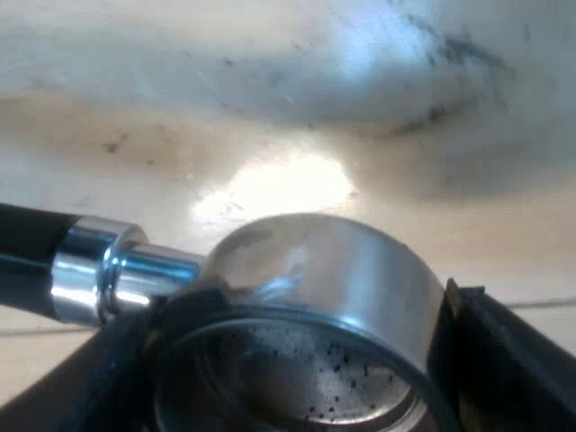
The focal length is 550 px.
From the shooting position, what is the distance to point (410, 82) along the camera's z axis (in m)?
0.181

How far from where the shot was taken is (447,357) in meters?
0.102

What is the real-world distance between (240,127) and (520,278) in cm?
11.4

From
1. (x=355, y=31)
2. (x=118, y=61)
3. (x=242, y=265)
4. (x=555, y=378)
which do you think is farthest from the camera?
(x=118, y=61)

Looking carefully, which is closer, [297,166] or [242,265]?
[242,265]

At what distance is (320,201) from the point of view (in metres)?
0.205

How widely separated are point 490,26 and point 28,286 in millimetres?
149

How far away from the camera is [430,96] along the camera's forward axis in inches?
7.15

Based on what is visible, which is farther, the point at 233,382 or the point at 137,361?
the point at 233,382

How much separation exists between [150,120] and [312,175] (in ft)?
0.217

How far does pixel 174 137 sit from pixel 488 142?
114 mm

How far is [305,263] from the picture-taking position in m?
0.100

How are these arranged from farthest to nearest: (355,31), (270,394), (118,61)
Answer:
(118,61) > (355,31) > (270,394)

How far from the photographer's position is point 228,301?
9.6 cm

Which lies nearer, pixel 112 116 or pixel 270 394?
pixel 270 394

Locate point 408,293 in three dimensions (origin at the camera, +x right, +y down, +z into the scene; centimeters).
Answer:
(2.1, 1.3, 10.2)

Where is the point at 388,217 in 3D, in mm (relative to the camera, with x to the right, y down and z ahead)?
(34, -3, 201)

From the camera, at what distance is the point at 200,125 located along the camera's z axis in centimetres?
20.7

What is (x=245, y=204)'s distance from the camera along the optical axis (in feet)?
0.703

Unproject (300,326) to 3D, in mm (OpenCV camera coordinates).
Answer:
(1, 17, 91)

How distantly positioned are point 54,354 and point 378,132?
19.1 centimetres

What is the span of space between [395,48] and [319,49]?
25 mm

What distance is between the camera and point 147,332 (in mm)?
99
